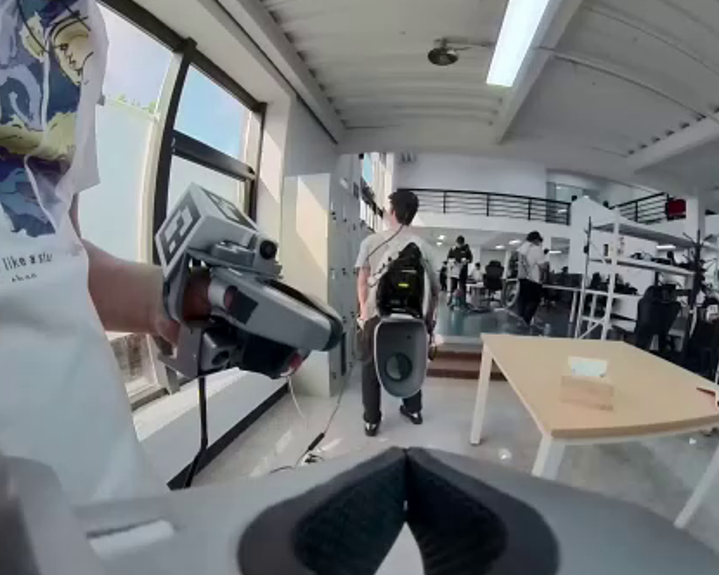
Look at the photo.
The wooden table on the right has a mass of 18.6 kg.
Query: What's the range from the camera to the point at <579, 440>, in m? Round it. Number only.
Result: 0.5
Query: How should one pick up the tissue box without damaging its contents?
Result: Grip its sides gently, avoiding the tissue.
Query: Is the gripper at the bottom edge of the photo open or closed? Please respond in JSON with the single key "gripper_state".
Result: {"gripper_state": "closed"}
Query: closer to camera: the point at <539, 96> or the tissue box near <591, 385>?
Result: tissue box near <591, 385>
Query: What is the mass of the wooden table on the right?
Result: The wooden table on the right has a mass of 18.6 kg.
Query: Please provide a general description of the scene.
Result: The photo shows a bright indoor workspace with large windows on the left and a raised level with a railing in the background. A person wearing a dark backpack stands facing away near the centre, while a hand holding a grey device is visible on the left. A light wooden table stands on the right, and several other people are in the area beyond.
